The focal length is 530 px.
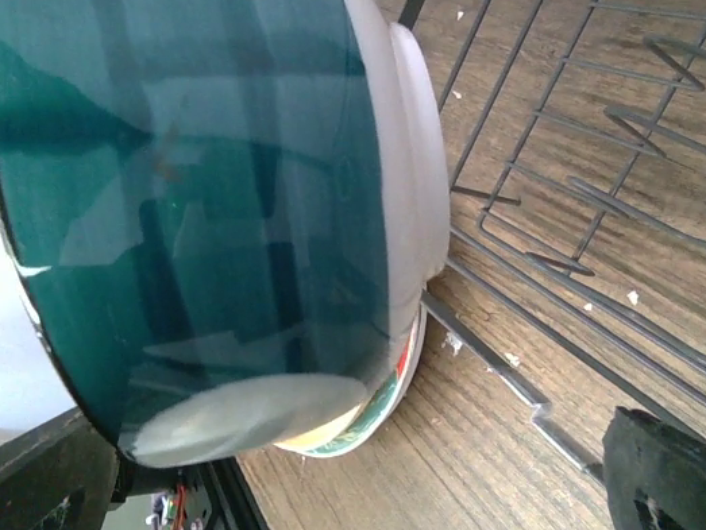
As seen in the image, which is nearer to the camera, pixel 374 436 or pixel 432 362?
pixel 432 362

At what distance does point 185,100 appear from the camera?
0.068 m

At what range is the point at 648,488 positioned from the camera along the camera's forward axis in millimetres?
81

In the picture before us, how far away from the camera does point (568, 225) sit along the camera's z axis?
285 millimetres

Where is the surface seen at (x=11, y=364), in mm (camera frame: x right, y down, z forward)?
(-509, 149, 780)

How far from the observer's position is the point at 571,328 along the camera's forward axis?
0.907 feet

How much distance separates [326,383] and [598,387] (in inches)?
8.56

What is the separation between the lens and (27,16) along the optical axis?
0.068 m

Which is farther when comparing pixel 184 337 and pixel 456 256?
pixel 456 256

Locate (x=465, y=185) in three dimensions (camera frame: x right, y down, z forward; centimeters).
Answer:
(7.4, -5.3, 34.6)

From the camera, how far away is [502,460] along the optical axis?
0.298m

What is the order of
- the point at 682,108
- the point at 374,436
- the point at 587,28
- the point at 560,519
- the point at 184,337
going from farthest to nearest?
the point at 374,436
the point at 587,28
the point at 560,519
the point at 682,108
the point at 184,337

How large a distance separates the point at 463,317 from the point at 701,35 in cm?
19.2

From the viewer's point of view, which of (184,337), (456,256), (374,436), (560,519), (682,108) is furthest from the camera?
(374,436)

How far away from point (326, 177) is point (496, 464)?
27.1 cm

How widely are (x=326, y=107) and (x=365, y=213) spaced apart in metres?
0.017

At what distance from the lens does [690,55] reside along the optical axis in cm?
24.7

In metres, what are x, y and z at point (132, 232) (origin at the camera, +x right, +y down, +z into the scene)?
(-0.029, -0.004, 0.069)

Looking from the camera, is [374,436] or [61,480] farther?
[374,436]

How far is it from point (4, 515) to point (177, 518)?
0.585 meters

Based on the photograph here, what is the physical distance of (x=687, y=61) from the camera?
0.247 metres

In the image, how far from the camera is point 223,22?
0.232ft

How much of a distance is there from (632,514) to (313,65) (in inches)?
3.41
